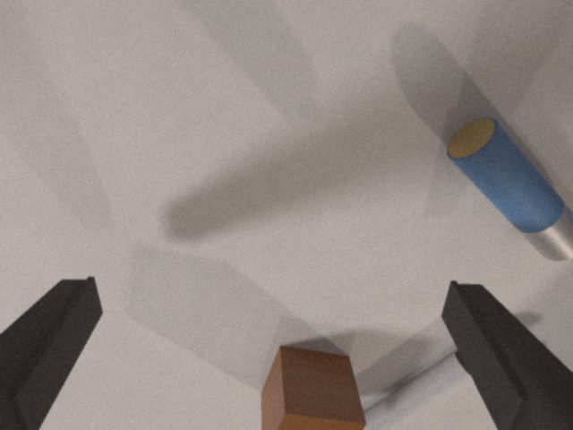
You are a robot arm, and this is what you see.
Between the block near 311,392 and the battery near 514,186, what's the distance? Report lengths in centimetres. Return JSON.
=> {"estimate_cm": 8.8}
How far does the block near 311,392 lie from the point of view of this shot? Report lengths in centimetres. Return JSON.
=> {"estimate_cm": 13.4}
The point at 499,32 and the point at 532,215: distance? Report lengths in centimetres. Return JSON.
=> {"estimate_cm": 4.8}
The battery near 514,186 is how far from the camera? Report lengths in centimetres. Return JSON.
=> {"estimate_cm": 10.6}
